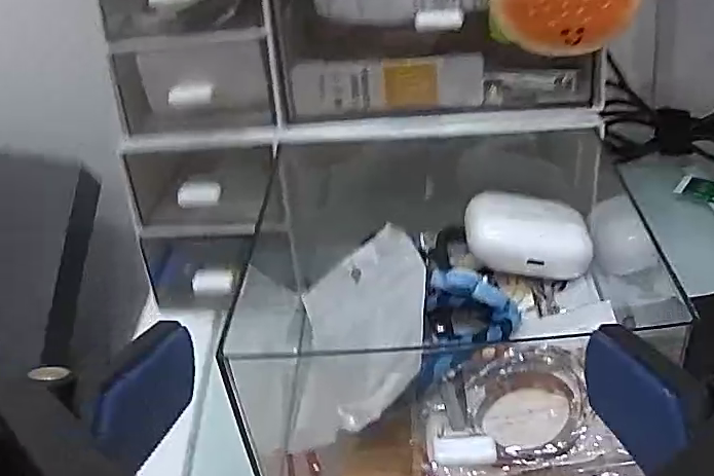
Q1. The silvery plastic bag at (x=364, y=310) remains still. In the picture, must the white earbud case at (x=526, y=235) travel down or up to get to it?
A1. down

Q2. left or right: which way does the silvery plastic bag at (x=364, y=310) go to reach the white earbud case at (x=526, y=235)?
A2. right

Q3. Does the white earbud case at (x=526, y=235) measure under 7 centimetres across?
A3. yes

